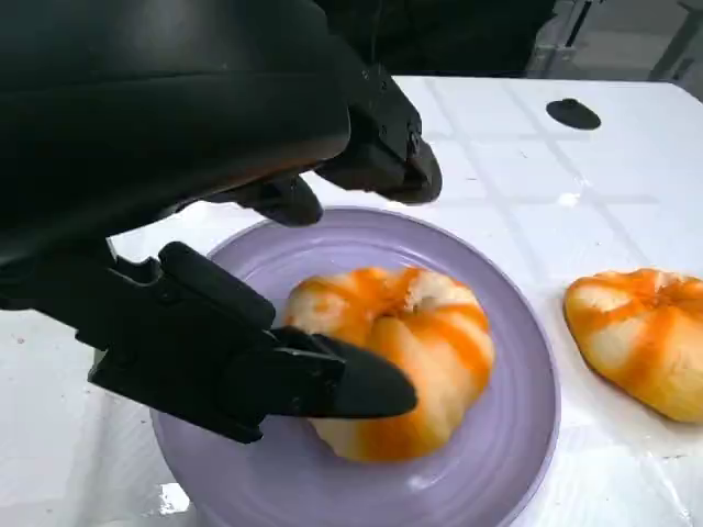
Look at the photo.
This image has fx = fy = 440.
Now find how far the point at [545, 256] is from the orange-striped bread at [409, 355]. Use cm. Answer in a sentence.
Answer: The distance separating the orange-striped bread at [409, 355] and the point at [545, 256] is roughly 18.1 cm.
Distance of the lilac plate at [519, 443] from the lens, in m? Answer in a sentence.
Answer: Looking through the camera, the lilac plate at [519, 443] is about 0.203 m away.
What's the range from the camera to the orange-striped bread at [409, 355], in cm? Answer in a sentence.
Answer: The orange-striped bread at [409, 355] appears at a camera distance of 17.8 cm.
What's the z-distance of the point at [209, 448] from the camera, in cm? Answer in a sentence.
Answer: Relative to the camera, the point at [209, 448] sits at a depth of 19.0 cm.
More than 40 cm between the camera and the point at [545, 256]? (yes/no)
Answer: No.
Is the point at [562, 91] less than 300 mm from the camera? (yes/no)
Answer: No.
